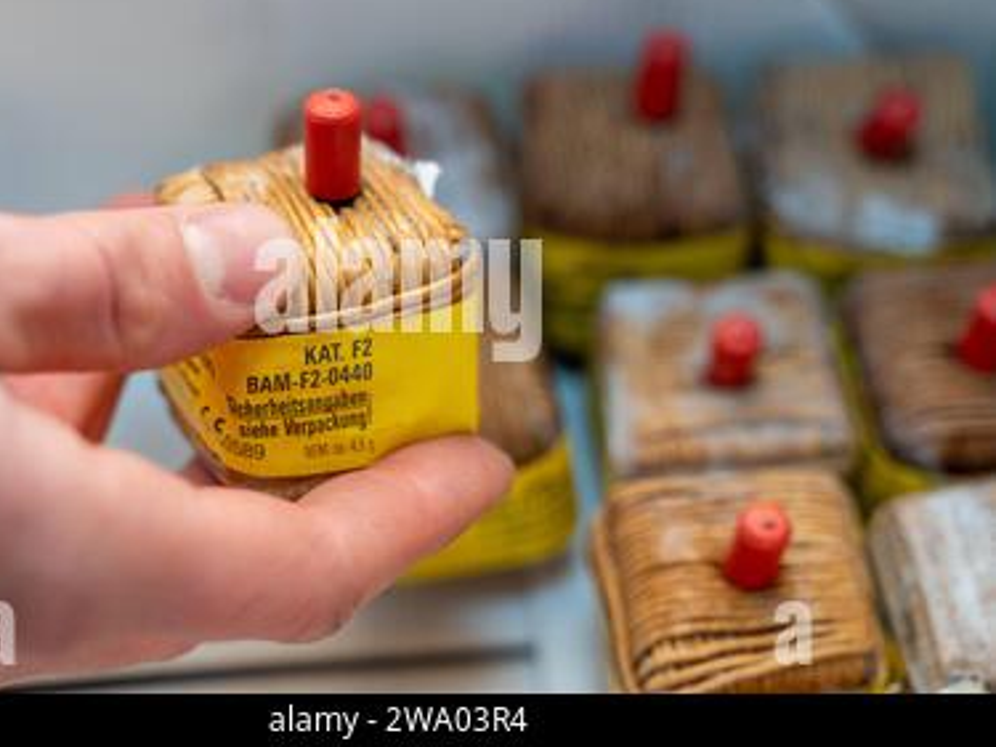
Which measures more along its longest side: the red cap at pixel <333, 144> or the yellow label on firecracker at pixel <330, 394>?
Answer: the yellow label on firecracker
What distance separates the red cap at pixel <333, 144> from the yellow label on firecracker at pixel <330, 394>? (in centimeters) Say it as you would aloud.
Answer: four centimetres
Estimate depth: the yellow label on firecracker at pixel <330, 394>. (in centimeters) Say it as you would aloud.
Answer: thirty-eight centimetres
